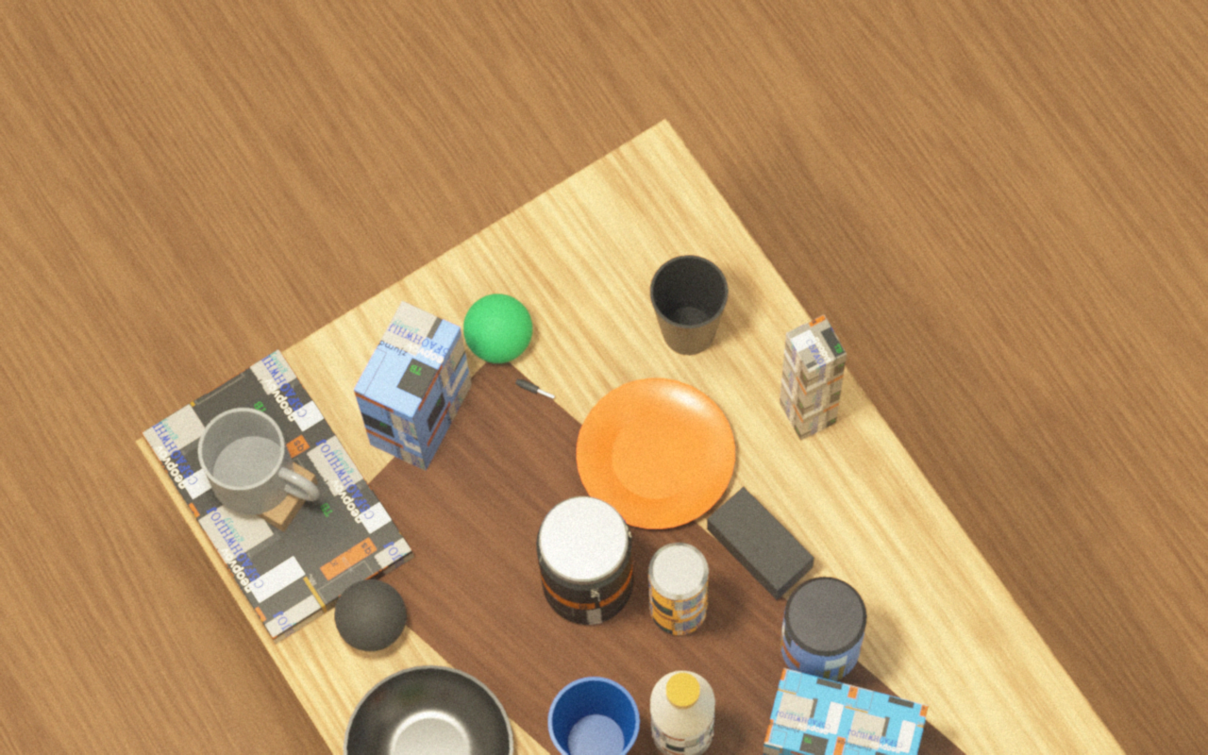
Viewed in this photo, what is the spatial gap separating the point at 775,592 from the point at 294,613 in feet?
1.46

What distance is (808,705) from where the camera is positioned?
2.75 m

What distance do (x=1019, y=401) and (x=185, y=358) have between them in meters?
0.99

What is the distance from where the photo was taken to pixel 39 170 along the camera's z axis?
12.205 ft

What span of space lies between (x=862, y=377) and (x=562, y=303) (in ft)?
2.42

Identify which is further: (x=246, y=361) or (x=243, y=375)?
(x=246, y=361)

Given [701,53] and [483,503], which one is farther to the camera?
[701,53]

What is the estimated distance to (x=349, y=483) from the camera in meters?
2.88

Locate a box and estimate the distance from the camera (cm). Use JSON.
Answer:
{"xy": [760, 543], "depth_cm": 283.8}

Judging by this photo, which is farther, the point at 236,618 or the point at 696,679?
the point at 236,618

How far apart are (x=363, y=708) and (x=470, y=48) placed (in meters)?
1.19

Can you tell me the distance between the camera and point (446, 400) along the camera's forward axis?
9.382ft

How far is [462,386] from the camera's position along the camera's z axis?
2.90 meters

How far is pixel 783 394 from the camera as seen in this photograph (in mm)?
2878

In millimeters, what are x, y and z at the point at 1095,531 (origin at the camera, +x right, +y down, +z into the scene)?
(567, 178, 3540)

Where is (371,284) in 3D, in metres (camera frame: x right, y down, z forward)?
(-0.278, -0.111, 3.661)

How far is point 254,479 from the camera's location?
2.85 meters

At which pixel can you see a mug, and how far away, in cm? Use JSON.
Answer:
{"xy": [250, 462], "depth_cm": 285.7}

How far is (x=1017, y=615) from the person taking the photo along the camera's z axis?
284.8cm
